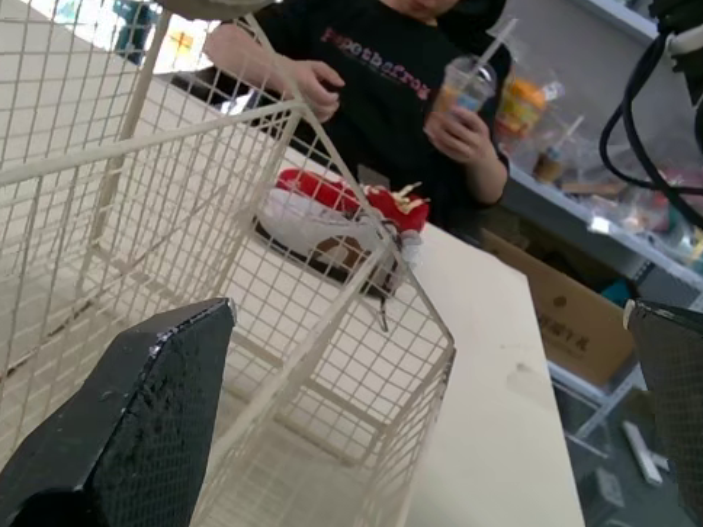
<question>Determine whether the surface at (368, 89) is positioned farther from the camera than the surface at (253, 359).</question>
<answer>Yes</answer>
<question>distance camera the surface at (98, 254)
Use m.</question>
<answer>0.363m or so.</answer>
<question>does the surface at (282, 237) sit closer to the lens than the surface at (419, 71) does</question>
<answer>Yes</answer>
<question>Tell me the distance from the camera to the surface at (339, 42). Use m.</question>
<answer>1.020m, roughly.</answer>
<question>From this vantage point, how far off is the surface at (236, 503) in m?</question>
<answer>The depth is 0.302m.</answer>
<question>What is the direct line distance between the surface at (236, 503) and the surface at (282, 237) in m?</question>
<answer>Roughly 0.269m.</answer>
